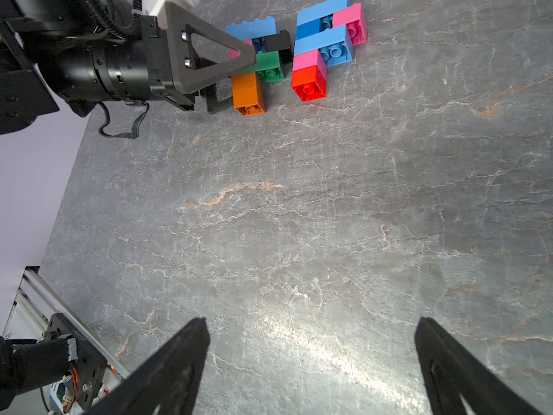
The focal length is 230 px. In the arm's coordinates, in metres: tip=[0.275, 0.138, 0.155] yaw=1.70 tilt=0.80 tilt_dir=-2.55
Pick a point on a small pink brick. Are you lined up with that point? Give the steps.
Small pink brick: pixel (350, 17)
Going straight down, the gripper lands at: (373, 292)
Error right in the image ≈ -0.003 m
Error up in the image ≈ 0.261 m
Image right, in the arm's axes = (cos(yaw), sin(yaw)) = (cos(1.70), sin(1.70)) = (-0.129, 0.992)
Image up, in the arm's axes = (-sin(yaw), cos(yaw)) = (-0.992, -0.129)
Move = error right * image right + error up * image up = -0.003 * (-0.129, 0.992) + 0.261 * (-0.992, -0.129) = (-0.259, -0.037) m
New position = tip + move = (0.275, 0.138) + (-0.259, -0.037) = (0.016, 0.101) m
Distance to move = sqrt((-0.259)^2 + (-0.037)^2) = 0.262 m
Lined up (within 0.02 m)? 0.262 >= 0.02, so no
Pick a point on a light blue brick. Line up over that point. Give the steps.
Light blue brick: pixel (257, 28)
Going straight down, the gripper lands at: (373, 292)
Error right in the image ≈ -0.117 m
Error up in the image ≈ 0.287 m
Image right, in the arm's axes = (cos(yaw), sin(yaw)) = (cos(1.70), sin(1.70)) = (-0.129, 0.992)
Image up, in the arm's axes = (-sin(yaw), cos(yaw)) = (-0.992, -0.129)
Move = error right * image right + error up * image up = -0.117 * (-0.129, 0.992) + 0.287 * (-0.992, -0.129) = (-0.270, -0.153) m
New position = tip + move = (0.275, 0.138) + (-0.270, -0.153) = (0.005, -0.015) m
Distance to move = sqrt((-0.270)^2 + (-0.153)^2) = 0.310 m
Already lined up (within 0.02 m)? 0.310 >= 0.02, so no
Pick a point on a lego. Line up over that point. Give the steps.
Lego: pixel (332, 41)
Going straight down, the gripper lands at: (373, 292)
Error right in the image ≈ -0.024 m
Error up in the image ≈ 0.240 m
Image right, in the arm's axes = (cos(yaw), sin(yaw)) = (cos(1.70), sin(1.70)) = (-0.129, 0.992)
Image up, in the arm's axes = (-sin(yaw), cos(yaw)) = (-0.992, -0.129)
Move = error right * image right + error up * image up = -0.024 * (-0.129, 0.992) + 0.240 * (-0.992, -0.129) = (-0.235, -0.055) m
New position = tip + move = (0.275, 0.138) + (-0.235, -0.055) = (0.040, 0.083) m
Distance to move = sqrt((-0.235)^2 + (-0.055)^2) = 0.241 m
Already lined up (within 0.02 m)? 0.241 >= 0.02, so no
